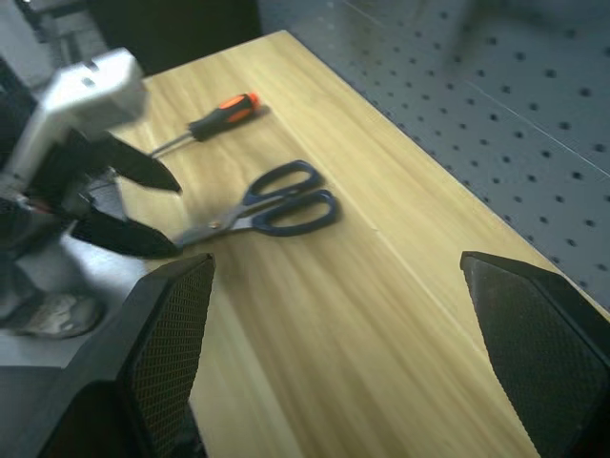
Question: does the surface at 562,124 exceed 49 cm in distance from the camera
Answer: No.

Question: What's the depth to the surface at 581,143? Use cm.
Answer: 24.1 cm or so.

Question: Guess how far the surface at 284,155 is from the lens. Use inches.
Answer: It's roughly 15.8 in from the lens.

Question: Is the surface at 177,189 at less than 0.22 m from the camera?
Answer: No.

